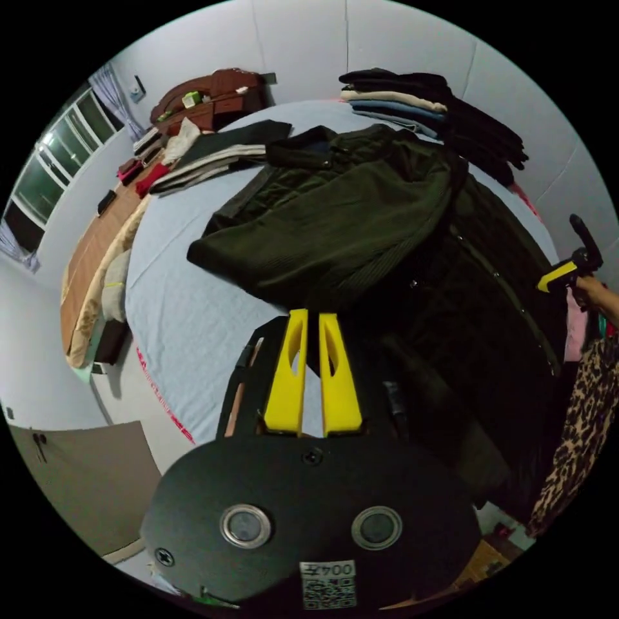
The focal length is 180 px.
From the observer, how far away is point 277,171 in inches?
10.31

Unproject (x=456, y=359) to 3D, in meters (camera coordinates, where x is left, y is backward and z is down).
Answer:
(-0.180, -0.178, 0.054)

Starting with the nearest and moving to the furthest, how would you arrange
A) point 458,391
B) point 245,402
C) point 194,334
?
point 245,402 < point 458,391 < point 194,334

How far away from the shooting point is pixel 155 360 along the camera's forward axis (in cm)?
20.9

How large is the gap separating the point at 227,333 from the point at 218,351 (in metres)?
0.03

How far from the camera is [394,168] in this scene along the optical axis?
24.7 cm

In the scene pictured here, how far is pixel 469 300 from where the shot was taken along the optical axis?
0.631 feet

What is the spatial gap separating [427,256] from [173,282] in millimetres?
382

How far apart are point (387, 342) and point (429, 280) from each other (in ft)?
0.34

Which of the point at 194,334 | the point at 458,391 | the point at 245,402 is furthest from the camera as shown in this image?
the point at 194,334

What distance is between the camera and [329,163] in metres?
0.25

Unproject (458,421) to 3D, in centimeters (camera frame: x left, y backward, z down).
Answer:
(-18.2, -15.6, 13.1)

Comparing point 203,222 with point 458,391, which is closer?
point 458,391

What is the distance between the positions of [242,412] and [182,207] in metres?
0.42

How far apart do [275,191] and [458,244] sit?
0.30m

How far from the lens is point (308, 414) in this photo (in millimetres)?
186

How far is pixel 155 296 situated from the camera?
235 millimetres

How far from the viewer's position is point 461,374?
0.17m

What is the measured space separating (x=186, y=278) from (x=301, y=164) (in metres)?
0.28

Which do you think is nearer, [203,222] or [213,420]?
[213,420]

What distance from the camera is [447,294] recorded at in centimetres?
19.7

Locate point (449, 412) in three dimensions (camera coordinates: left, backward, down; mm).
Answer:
(-166, -161, 117)

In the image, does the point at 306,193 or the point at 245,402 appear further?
the point at 306,193
